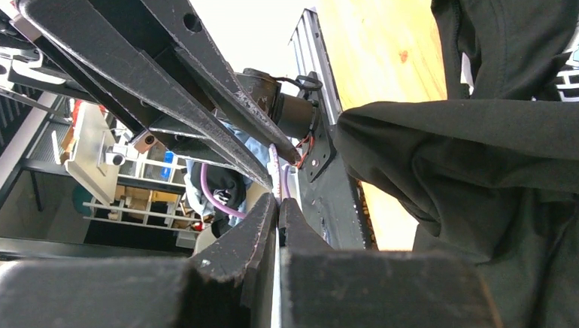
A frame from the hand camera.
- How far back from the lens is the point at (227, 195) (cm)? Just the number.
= 75.5
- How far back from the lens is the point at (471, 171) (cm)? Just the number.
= 18.5
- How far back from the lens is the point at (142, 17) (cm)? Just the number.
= 14.1
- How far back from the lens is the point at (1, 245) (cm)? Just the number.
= 337.9
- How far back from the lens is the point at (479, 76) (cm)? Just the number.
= 22.4
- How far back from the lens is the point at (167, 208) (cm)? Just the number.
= 463.0
